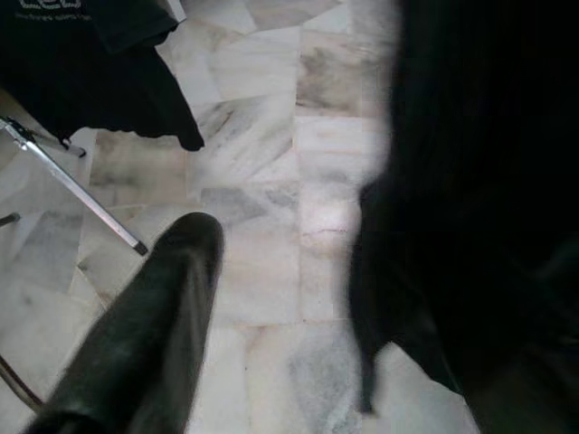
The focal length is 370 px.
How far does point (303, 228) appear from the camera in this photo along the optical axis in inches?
34.58

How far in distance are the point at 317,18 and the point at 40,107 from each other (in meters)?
0.882

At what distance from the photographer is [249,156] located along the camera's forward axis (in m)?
1.004

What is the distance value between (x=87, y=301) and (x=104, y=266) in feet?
0.303

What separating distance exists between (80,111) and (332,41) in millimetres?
763

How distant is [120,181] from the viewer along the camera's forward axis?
1.052 meters

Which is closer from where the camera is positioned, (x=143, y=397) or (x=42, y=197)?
(x=143, y=397)

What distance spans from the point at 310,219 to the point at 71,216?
0.685 m

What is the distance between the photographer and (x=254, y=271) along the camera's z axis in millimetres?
850

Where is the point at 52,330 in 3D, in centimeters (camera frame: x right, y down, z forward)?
(-57.7, 27.1, 87.2)

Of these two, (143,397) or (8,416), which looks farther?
(8,416)

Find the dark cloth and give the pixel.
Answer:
(479, 208)

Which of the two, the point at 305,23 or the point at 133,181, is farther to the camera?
the point at 305,23

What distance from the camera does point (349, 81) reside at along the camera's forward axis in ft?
3.492

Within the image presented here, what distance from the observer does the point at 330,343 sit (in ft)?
2.467

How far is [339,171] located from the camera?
3.054ft

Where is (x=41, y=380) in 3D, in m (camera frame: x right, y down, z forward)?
(-0.565, 0.366, 0.818)

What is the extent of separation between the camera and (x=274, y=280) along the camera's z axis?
32.79 inches
